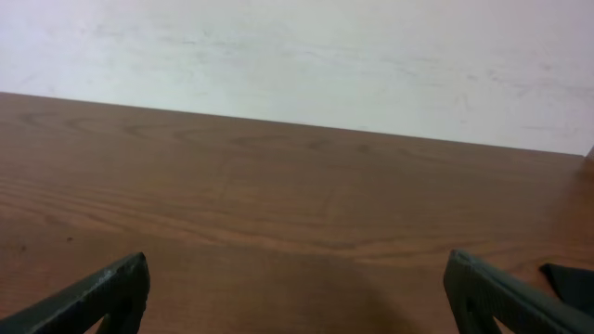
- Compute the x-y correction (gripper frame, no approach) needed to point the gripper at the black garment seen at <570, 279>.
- right 0.286 m and down 0.166 m
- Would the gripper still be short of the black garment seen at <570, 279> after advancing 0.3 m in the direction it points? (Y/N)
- N
